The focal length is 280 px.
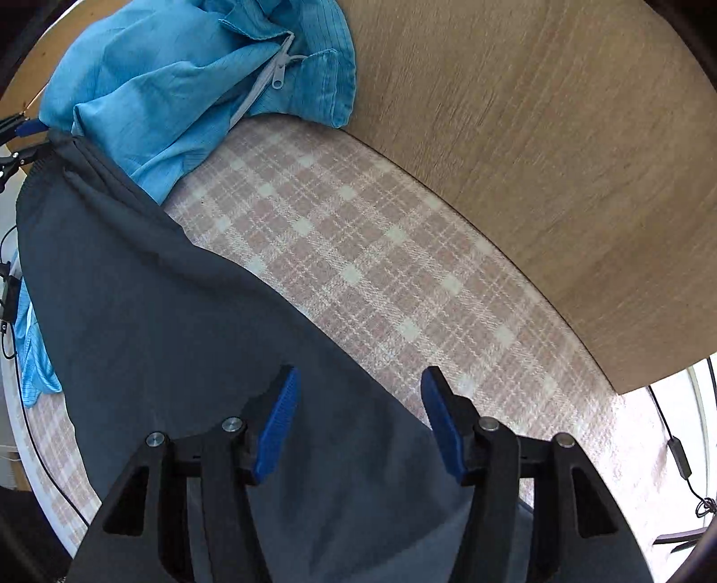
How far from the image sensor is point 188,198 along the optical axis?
0.191 metres

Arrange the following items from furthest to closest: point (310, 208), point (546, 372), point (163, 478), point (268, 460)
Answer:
point (310, 208)
point (546, 372)
point (268, 460)
point (163, 478)

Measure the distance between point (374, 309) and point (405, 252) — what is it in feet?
0.136

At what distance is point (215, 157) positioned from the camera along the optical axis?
0.206 metres

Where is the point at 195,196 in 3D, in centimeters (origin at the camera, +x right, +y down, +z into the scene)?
(-13.9, -8.6, 19.2)

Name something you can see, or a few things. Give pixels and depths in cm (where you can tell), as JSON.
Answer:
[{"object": "light blue garment", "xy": [179, 90]}, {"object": "checked cloth", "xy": [359, 251], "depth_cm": 17.0}, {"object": "white zip", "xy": [274, 76]}, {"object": "trousers", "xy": [157, 314]}]

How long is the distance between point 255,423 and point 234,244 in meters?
0.135

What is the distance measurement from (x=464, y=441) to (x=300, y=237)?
0.490 ft

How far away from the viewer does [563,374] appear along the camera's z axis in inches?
5.53

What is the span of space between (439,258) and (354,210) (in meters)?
0.065

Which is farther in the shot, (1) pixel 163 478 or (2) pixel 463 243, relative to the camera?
(2) pixel 463 243

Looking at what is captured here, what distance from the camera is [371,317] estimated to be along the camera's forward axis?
158 millimetres

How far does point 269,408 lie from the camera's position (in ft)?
0.283

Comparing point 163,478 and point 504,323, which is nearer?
point 163,478

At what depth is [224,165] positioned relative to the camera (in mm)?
201

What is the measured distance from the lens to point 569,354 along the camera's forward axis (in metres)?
0.144

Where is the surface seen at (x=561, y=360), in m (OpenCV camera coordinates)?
(0.133, 0.041, 0.143)

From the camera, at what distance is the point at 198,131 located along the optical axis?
194 millimetres
